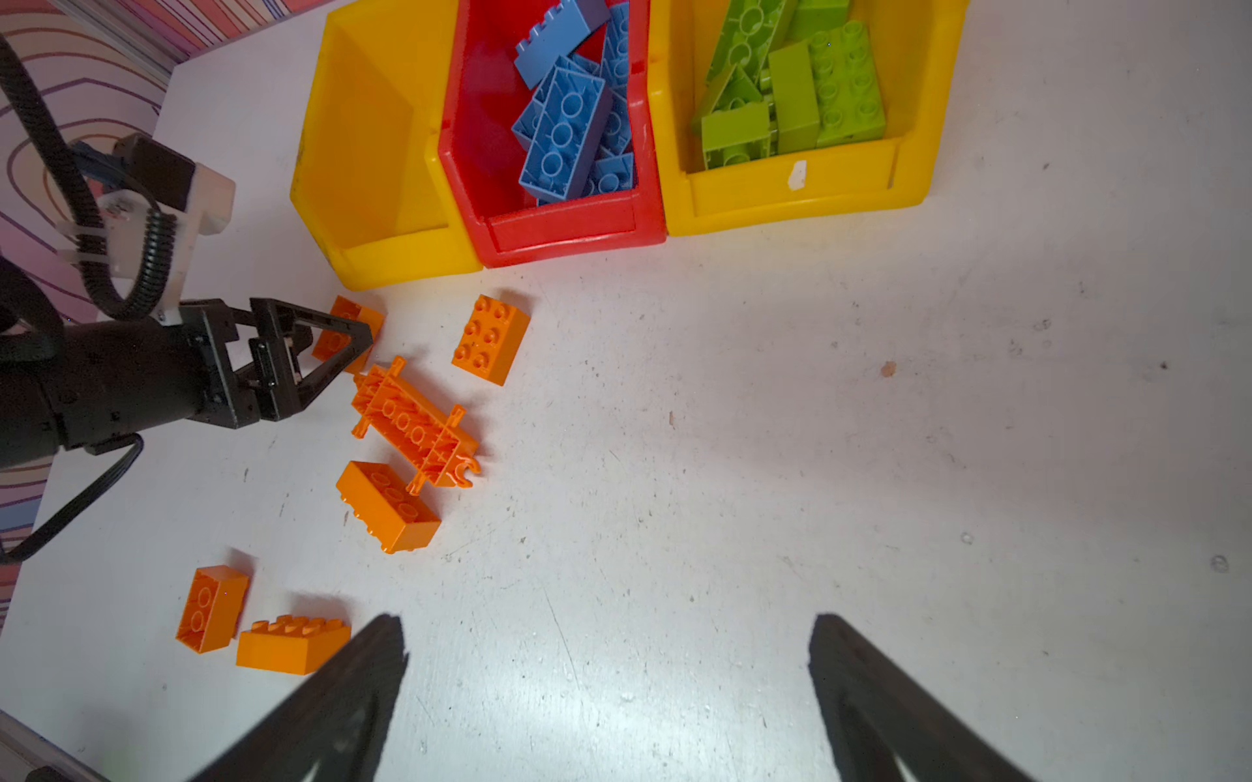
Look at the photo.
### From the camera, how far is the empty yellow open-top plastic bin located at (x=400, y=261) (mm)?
301 mm

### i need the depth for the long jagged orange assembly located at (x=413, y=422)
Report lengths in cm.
28.8 cm

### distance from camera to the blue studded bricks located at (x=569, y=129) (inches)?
9.8 in

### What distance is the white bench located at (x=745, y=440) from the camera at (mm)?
233 mm

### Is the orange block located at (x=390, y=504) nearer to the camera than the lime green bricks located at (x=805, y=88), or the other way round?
the lime green bricks

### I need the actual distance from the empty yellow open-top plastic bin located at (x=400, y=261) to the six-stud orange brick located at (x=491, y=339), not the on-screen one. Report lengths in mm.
88 mm

